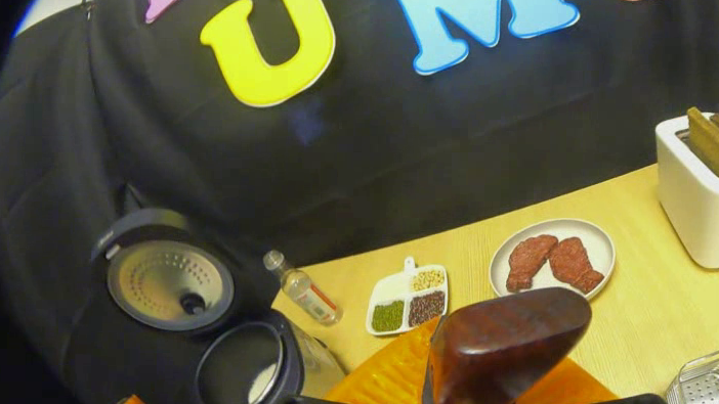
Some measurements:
> Work out which of the spot at x=244, y=226 and the spot at x=524, y=240 is closer to the camera.
The spot at x=524, y=240.
> From where the camera is, is the spot at x=323, y=171 the more distant one compared to the spot at x=716, y=311? Return a boolean.
True
> When you look at this photo, can you tell me which of the two, the spot at x=630, y=181 or the spot at x=369, y=394, is positioned farther away from the camera that took it?
The spot at x=630, y=181.
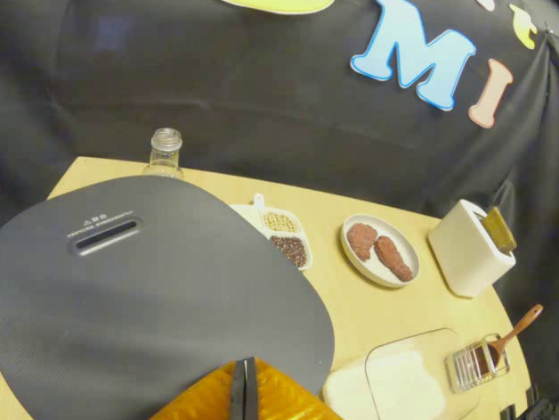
> Work out which of the spot at x=227, y=34 and the spot at x=433, y=268 is closer to the camera.
The spot at x=227, y=34.
> From where the camera is, is the spot at x=242, y=117 the more distant one compared to the spot at x=233, y=333? Return a boolean.
True
> When you look at this photo, can you tell me which of the two, the spot at x=113, y=97 or the spot at x=350, y=394, is positioned farther away from the camera that took it?
The spot at x=113, y=97.
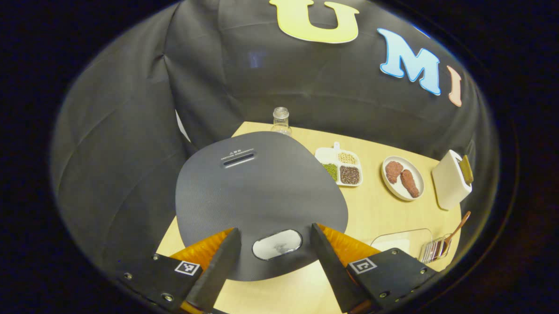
> Work out which of the spot at x=366, y=182 and the spot at x=175, y=88 is closer to the camera.
The spot at x=366, y=182.
> When you look at this photo, can you tell me which of the two, the spot at x=339, y=159 or the spot at x=180, y=165, is positioned farther away from the camera that took it?
The spot at x=180, y=165.
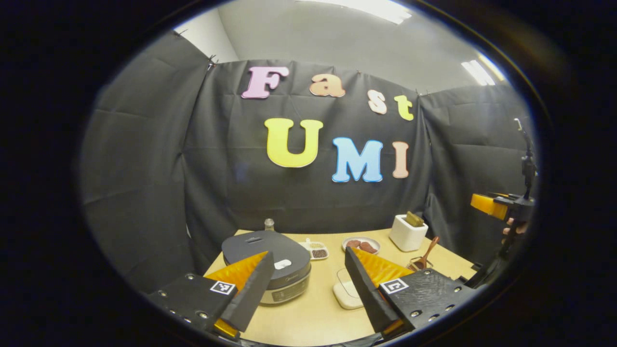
> Work out which of the spot at x=338, y=246 and the spot at x=372, y=197 is closer to the camera.
The spot at x=338, y=246.
> When you look at this photo, can you tell me which of the two, the spot at x=375, y=247 or the spot at x=258, y=177, is positioned farther away from the camera that took it?
The spot at x=258, y=177.
